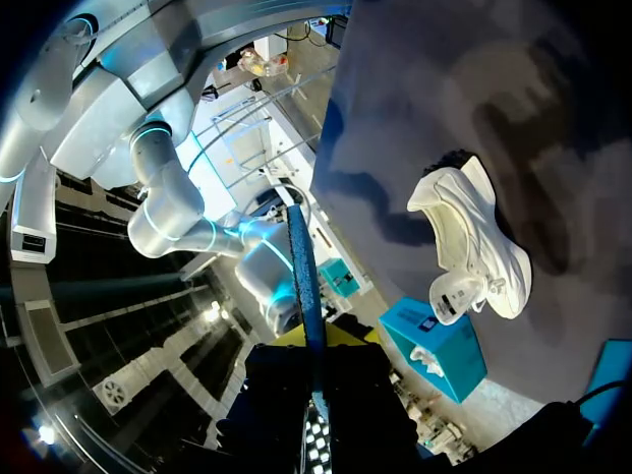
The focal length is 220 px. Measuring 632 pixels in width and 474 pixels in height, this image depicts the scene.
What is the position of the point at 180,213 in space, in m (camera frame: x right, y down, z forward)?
(-0.262, -0.047, 0.357)

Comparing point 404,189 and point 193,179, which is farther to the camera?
point 193,179

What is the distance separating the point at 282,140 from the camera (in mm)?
2963

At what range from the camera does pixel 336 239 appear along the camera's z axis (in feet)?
5.313

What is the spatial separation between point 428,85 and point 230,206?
1.962 metres

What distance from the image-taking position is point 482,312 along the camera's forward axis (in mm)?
368

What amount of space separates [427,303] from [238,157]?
4.075m

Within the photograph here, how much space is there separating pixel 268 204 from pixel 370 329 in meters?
4.083

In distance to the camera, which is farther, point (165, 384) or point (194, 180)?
point (165, 384)

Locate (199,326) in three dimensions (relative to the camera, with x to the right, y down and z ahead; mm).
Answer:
(-3748, 2848, 5792)

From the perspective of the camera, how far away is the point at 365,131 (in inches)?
16.50

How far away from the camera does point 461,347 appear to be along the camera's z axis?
16.50 inches

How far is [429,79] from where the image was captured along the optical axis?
0.676 feet

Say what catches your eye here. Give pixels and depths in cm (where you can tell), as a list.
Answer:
- insole [304, 278]
- shoe [472, 247]: 21.2 cm

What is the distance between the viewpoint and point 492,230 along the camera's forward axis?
0.721 feet

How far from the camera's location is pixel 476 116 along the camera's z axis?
0.183 metres

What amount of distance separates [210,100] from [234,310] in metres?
6.972

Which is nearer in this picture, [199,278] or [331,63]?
[331,63]
